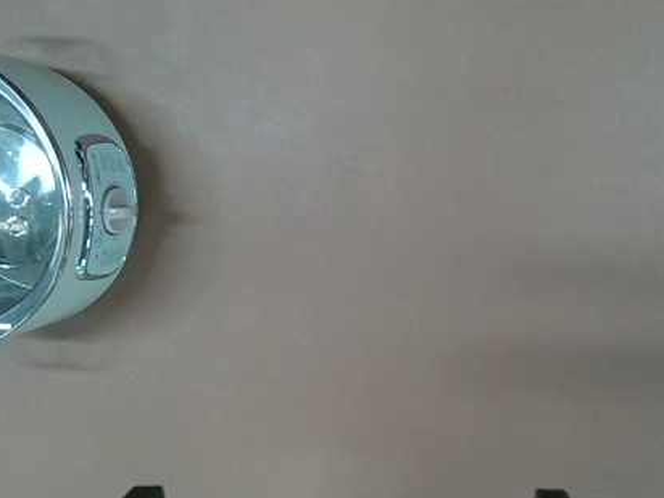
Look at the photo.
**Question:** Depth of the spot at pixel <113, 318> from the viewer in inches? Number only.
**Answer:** 26

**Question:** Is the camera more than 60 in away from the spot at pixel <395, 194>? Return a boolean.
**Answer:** False

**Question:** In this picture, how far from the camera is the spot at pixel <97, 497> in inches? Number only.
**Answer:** 27

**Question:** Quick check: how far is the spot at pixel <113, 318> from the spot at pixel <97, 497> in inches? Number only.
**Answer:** 8

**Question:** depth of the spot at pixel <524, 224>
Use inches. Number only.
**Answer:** 23

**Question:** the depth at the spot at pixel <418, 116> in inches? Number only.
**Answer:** 23

